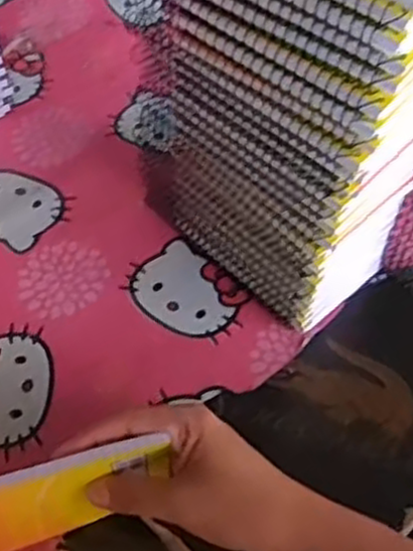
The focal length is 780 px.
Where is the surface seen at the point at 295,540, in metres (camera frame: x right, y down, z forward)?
(0.048, 0.145, 0.427)

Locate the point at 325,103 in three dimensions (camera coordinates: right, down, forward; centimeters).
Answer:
(5.9, -8.5, 39.3)

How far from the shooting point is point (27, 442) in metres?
0.502

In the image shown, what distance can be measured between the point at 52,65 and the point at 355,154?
0.387 m

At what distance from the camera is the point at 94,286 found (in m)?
0.574

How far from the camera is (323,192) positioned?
436mm

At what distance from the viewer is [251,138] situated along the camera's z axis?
1.479 ft

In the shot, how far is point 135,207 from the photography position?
61.1 cm

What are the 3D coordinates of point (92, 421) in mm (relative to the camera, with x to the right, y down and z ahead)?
(-77, 98, 515)

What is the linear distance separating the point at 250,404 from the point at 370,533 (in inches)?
4.82

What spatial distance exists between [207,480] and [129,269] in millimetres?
205

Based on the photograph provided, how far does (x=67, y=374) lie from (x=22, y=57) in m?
0.325

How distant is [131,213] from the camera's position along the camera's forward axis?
609 millimetres

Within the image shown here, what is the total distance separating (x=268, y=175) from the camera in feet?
1.514

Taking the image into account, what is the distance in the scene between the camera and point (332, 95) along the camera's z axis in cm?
38.8

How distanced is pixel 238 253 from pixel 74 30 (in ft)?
1.032

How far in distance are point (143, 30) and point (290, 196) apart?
0.422 feet

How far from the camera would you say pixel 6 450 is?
0.497m
